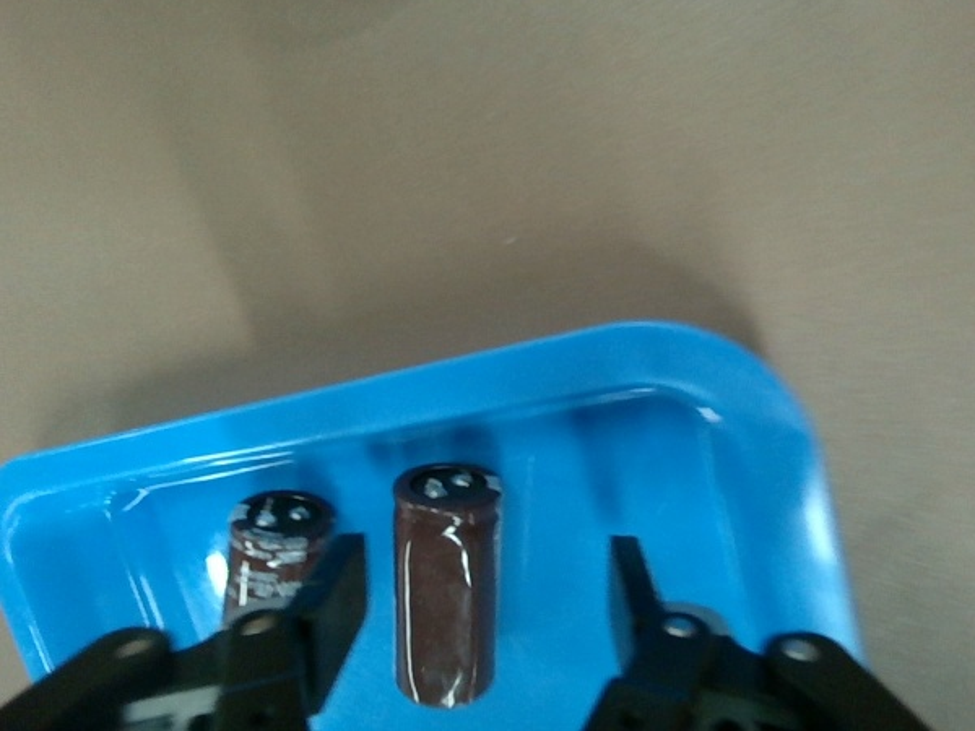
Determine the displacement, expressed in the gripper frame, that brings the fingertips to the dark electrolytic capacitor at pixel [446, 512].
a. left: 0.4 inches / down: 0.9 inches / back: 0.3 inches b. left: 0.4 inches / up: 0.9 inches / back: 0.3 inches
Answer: b
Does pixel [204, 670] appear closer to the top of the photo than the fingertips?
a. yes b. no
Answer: b
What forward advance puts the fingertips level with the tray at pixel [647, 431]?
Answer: 0.2 inches.
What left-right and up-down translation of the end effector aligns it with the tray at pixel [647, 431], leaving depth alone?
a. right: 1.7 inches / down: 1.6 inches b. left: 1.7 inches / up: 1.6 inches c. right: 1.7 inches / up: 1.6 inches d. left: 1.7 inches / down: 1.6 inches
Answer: c
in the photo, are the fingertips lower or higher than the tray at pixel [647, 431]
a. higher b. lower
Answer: b
